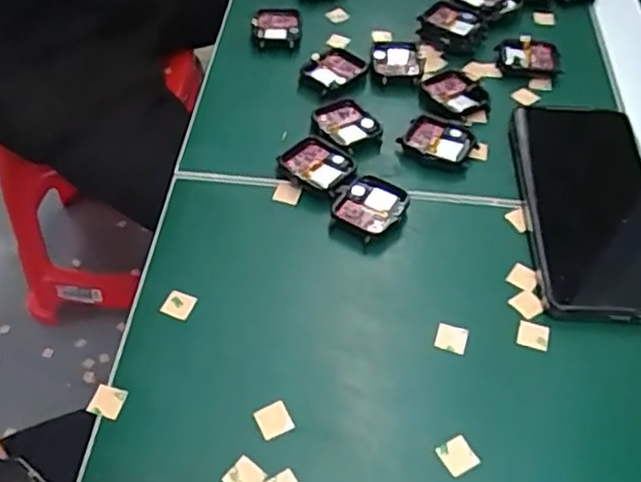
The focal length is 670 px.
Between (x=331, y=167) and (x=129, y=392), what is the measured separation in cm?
18.6

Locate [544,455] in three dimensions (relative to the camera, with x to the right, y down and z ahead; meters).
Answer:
(0.107, 0.103, 0.325)

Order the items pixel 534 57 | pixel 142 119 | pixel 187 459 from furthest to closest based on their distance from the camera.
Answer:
pixel 142 119 → pixel 534 57 → pixel 187 459

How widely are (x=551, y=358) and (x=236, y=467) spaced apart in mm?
174

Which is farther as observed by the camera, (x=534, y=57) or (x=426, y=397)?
(x=534, y=57)

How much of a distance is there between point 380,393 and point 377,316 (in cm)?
4.6

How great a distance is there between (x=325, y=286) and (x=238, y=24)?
248mm

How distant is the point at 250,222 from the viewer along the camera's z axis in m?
0.417

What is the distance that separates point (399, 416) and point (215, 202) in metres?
0.179

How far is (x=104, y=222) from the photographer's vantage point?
4.502 feet

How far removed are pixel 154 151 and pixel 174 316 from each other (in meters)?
0.457

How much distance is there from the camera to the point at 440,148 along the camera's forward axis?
44.7 centimetres

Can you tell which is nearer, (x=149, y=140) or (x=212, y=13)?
(x=149, y=140)

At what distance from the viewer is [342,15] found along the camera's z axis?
1.827 feet

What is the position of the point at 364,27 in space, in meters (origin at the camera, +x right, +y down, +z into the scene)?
(0.035, -0.173, 0.552)

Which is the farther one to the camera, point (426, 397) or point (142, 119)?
point (142, 119)

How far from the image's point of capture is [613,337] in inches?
14.53

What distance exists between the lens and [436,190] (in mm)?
431

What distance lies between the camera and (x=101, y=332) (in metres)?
1.152

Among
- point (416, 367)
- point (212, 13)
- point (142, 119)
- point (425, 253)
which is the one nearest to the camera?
point (416, 367)

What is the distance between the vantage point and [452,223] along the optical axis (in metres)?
0.418

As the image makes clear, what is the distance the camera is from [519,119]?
0.452 meters

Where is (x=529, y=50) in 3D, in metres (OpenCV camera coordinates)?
(0.157, -0.144, 0.517)
